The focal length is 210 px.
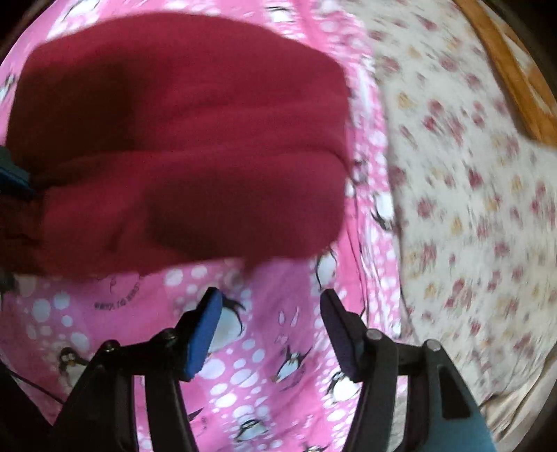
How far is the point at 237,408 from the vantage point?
17.1cm

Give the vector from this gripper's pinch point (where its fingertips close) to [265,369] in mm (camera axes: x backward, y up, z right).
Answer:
(-56, -97, -4)

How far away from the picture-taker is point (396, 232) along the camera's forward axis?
232 millimetres

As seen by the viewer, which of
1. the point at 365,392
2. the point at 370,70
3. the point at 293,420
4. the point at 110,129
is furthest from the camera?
the point at 293,420

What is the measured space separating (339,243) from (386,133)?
14.8 centimetres

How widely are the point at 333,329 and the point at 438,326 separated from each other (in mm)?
291

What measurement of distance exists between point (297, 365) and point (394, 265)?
0.568ft

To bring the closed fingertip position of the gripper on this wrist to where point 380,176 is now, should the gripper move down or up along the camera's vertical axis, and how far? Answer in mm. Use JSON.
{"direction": "up", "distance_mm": 108}

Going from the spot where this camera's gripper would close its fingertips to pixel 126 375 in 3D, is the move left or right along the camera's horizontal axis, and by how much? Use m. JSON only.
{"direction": "left", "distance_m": 0.052}

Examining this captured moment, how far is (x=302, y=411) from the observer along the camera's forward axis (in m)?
0.213

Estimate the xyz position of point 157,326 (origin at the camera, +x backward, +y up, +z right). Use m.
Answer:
(-0.131, -0.065, -0.081)

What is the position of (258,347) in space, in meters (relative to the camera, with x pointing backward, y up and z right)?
(-0.179, -0.102, -0.010)

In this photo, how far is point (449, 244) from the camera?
0.213 meters

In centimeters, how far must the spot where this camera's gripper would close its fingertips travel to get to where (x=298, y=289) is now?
8.7

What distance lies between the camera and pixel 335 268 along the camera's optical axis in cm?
24.8

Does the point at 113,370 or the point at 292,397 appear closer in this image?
the point at 113,370

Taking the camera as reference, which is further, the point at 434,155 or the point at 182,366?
the point at 434,155

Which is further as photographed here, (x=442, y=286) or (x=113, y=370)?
(x=442, y=286)

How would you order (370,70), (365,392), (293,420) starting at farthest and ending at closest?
(293,420) → (370,70) → (365,392)

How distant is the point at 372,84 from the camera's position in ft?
0.603

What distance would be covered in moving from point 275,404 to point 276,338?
106 millimetres

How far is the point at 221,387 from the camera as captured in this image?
0.155 m

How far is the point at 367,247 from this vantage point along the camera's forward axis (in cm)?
24.2

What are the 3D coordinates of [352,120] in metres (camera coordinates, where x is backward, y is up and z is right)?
(-0.213, 0.140, 0.100)

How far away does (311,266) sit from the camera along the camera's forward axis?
22.2cm

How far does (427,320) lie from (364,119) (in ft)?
0.969

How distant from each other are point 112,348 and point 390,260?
0.282 metres
